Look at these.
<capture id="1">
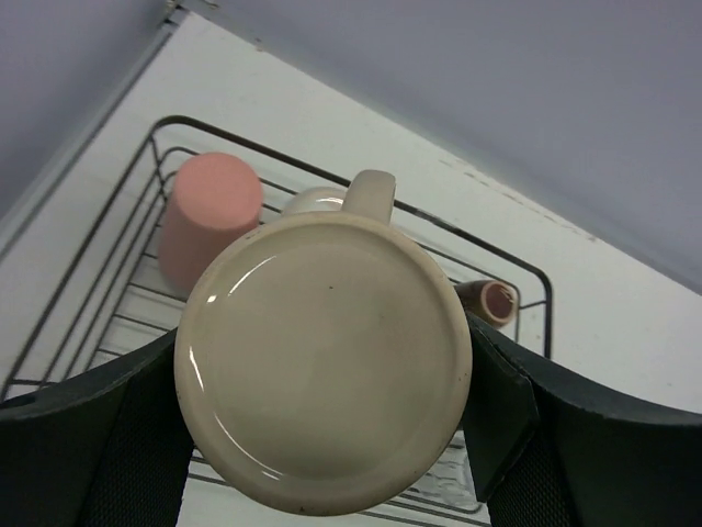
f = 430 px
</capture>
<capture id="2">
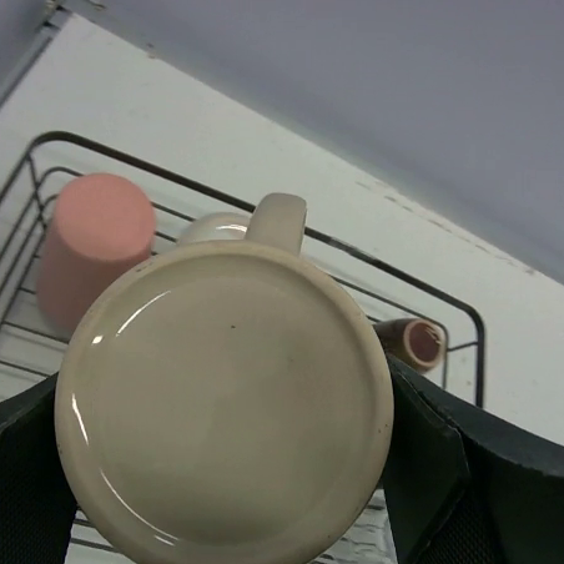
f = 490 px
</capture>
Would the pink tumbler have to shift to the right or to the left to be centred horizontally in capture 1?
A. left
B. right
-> B
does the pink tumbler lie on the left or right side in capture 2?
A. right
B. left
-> B
